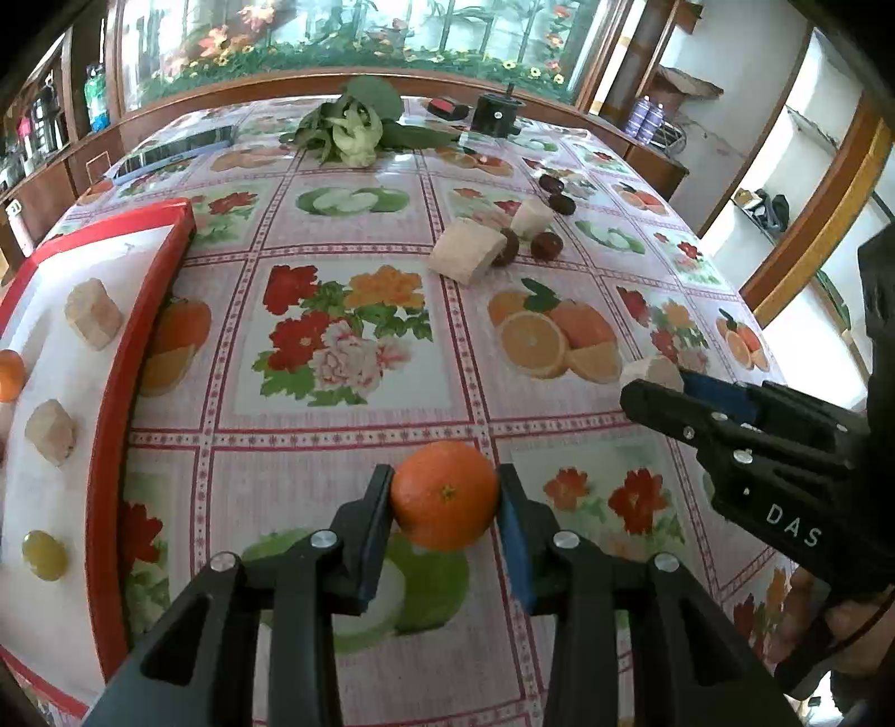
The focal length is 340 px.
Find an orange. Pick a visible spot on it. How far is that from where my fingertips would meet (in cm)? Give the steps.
Where the fingertips would meet: pixel (442, 474), depth ≈ 13.1 cm
Orange: pixel (446, 490), depth ≈ 9.5 cm
Forward = object depth - fingertip depth = 9.5 - 13.1 = -3.6 cm
Right of the fingertips ≈ 0.1 cm
Down from the fingertips ≈ -0.5 cm
Straight-line distance = √(forward² + right² + down²) = √((-3.6)² + 0.1² + (-0.5)²) = 3.6 cm
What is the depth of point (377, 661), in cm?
9.1
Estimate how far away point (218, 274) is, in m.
0.167
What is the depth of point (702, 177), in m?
0.988
